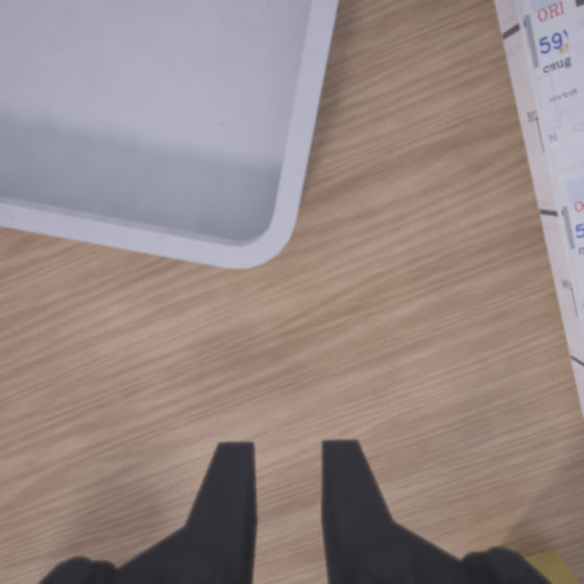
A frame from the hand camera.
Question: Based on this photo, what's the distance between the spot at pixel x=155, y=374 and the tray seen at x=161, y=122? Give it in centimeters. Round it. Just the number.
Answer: 8

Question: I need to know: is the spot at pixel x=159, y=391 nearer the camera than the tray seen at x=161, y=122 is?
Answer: no

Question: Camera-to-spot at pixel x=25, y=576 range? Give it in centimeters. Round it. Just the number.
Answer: 17

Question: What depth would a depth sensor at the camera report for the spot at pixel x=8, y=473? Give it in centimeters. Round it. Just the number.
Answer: 16

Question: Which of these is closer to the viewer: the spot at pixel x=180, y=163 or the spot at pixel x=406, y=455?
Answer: spot at pixel x=180, y=163

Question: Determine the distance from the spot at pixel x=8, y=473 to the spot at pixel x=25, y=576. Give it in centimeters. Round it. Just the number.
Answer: 5

